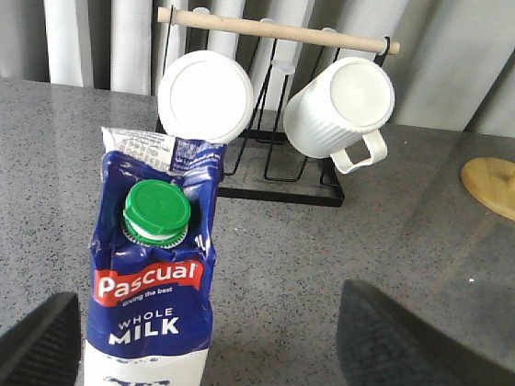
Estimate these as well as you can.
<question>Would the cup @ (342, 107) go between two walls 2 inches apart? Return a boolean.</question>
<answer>false</answer>
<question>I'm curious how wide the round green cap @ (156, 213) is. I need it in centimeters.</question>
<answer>roughly 2.9 centimeters</answer>
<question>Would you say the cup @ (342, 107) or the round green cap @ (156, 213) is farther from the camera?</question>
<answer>the cup</answer>
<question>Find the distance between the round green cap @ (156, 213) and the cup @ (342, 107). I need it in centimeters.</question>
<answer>roughly 27.6 centimeters</answer>
